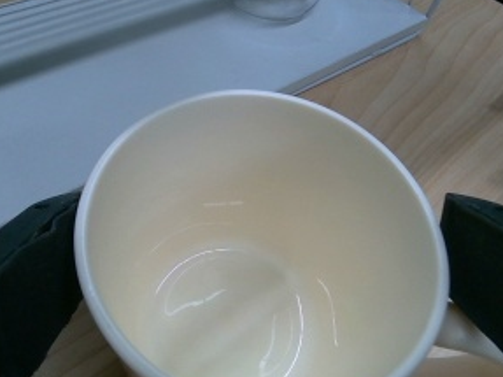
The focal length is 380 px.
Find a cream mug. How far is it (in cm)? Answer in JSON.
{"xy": [262, 258], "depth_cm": 14.6}
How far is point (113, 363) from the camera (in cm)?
14.7
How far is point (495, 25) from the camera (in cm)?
31.6
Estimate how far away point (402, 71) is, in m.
0.268
